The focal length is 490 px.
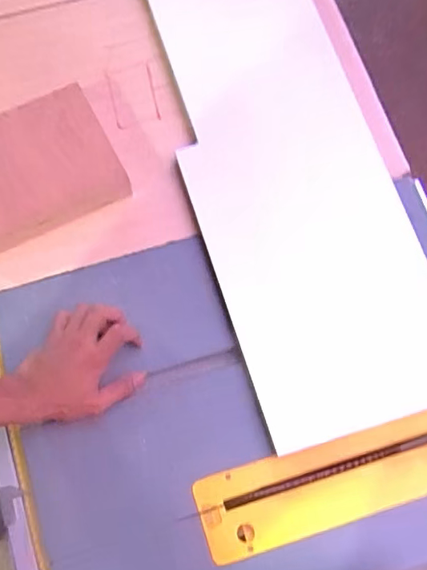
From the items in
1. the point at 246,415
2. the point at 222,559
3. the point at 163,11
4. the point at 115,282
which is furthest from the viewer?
the point at 163,11

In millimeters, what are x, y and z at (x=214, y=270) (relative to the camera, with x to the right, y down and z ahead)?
(1, -14, 621)

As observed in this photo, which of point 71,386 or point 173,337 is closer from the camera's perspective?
point 71,386

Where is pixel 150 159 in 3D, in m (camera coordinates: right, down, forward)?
(-0.082, -0.156, 0.665)

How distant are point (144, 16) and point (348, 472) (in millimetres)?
671

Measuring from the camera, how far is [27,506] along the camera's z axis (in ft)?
1.722

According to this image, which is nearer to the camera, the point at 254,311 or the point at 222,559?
the point at 222,559

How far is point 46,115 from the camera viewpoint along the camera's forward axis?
0.638 metres

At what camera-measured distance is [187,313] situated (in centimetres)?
60.9

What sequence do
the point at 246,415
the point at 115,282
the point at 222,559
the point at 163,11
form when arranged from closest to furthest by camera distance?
the point at 222,559 < the point at 246,415 < the point at 115,282 < the point at 163,11

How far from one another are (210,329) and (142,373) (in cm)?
10.2

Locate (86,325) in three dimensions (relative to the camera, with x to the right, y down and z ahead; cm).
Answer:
(-14.5, 4.8, 55.3)

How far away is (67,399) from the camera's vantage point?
520mm

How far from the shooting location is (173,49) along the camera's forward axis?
2.362ft

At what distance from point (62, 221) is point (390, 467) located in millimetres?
493

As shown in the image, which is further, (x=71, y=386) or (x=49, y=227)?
(x=49, y=227)

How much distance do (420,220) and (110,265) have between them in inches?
15.64

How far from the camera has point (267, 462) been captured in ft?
1.729

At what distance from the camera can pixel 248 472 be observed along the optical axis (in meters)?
0.526

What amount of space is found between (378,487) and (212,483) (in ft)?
0.624

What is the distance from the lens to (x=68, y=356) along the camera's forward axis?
540 millimetres

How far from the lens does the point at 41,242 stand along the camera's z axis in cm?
62.1

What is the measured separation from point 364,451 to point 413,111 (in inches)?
60.38
